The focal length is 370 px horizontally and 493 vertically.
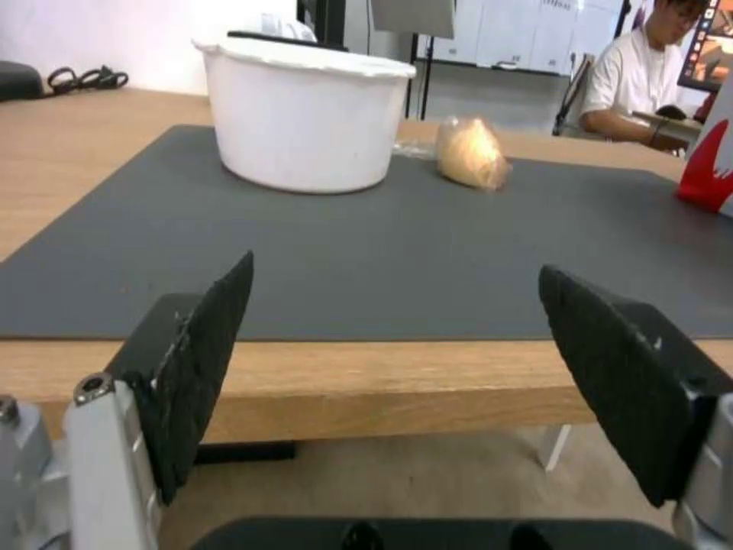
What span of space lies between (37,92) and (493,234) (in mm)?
670

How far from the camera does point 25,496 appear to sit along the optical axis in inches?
2.82

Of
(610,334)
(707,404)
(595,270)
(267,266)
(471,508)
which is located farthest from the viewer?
(471,508)

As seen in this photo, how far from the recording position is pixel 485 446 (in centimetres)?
120.7

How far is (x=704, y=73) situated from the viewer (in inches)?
50.04

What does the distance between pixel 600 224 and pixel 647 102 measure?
2.03 meters

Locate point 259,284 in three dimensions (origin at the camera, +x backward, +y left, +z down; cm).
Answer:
(-25.0, 7.1, 0.4)

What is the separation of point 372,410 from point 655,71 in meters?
2.41

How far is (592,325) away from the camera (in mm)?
101

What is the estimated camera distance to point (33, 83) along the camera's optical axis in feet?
1.80

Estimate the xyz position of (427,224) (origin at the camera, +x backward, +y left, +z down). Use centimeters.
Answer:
(-36.0, -5.9, -3.8)

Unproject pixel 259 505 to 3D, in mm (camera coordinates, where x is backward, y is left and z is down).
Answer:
(-978, 280, 452)

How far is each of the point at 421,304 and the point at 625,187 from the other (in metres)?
0.49

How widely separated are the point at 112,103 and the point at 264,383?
1.958ft

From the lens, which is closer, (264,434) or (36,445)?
(36,445)

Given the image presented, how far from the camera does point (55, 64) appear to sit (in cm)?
68.9

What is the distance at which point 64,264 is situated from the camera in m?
0.24

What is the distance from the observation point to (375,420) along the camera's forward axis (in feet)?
0.65

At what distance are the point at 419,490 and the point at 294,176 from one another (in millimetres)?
907

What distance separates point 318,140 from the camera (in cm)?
35.2

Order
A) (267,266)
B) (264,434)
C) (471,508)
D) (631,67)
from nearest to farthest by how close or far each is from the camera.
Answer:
(264,434)
(267,266)
(471,508)
(631,67)

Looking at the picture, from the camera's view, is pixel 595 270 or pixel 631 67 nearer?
pixel 595 270

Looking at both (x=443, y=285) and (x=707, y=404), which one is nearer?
(x=707, y=404)
